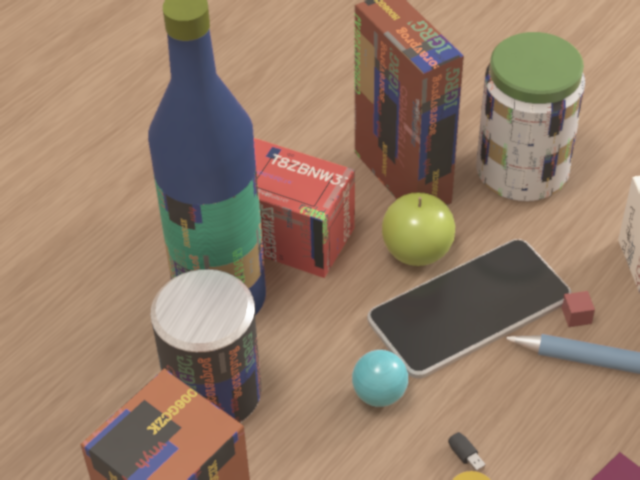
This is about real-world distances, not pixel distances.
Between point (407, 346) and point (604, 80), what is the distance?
373 millimetres

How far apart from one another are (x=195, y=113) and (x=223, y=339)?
0.158 meters

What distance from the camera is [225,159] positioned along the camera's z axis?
937 mm

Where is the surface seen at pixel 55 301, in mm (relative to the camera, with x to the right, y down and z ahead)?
(-218, 51, 1098)

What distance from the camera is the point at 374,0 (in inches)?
42.42

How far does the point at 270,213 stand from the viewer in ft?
3.531

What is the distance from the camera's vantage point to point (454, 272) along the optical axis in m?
1.099

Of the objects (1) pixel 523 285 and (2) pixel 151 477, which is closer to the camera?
(2) pixel 151 477

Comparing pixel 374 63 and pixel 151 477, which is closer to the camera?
pixel 151 477

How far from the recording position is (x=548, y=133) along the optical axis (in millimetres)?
1094

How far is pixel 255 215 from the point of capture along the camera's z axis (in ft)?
3.305

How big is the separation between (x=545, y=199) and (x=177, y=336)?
387mm

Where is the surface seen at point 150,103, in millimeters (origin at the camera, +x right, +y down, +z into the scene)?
(-159, -128, 1252)

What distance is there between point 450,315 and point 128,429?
361 millimetres

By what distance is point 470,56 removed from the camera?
4.221ft

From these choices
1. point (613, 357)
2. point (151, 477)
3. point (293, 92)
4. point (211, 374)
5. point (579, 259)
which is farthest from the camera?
point (293, 92)

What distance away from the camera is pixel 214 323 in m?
0.941
